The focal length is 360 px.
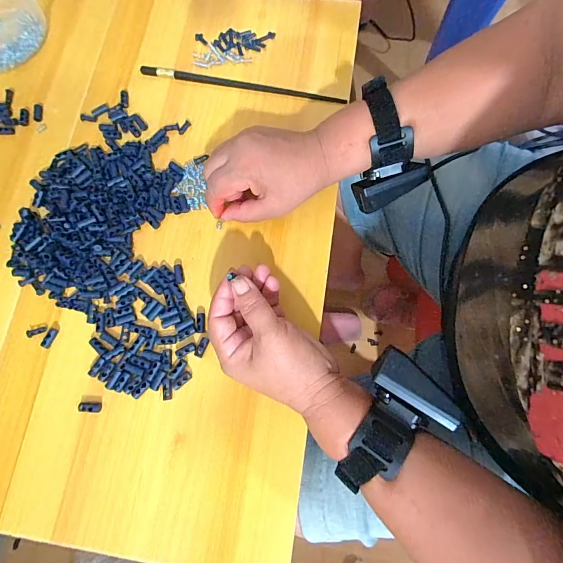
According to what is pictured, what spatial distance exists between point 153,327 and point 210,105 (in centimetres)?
24.2

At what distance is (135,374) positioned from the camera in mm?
315

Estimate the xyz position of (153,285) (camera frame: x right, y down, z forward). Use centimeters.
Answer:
(-12.0, 0.4, 33.7)

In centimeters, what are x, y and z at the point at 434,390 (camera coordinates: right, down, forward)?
(11.3, 8.1, 26.4)

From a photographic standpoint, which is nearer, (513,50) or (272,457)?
(513,50)

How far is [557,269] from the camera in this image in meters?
0.201

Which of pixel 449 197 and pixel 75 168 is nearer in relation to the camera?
pixel 75 168

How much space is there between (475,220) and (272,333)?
20.7 cm

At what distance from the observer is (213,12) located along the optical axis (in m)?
0.405

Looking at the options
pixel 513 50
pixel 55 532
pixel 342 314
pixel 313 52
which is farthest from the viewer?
pixel 342 314

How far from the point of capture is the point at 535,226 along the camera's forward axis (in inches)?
9.24

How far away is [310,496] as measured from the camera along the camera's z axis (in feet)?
1.057

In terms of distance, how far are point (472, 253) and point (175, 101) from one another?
0.335 meters

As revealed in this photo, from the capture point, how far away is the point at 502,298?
24.7 centimetres

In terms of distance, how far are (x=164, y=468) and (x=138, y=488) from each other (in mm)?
25

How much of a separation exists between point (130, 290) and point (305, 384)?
18.9cm

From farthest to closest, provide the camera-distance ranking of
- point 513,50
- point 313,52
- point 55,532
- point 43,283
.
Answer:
point 313,52 > point 43,283 > point 55,532 > point 513,50

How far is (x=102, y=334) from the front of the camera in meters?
0.327

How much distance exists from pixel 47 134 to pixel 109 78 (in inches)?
3.57

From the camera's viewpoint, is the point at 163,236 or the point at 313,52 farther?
the point at 313,52

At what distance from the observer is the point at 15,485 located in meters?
0.302

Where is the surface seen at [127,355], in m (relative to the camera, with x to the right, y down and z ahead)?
(-0.137, 0.066, 0.320)

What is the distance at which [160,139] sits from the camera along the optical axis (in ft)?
1.218
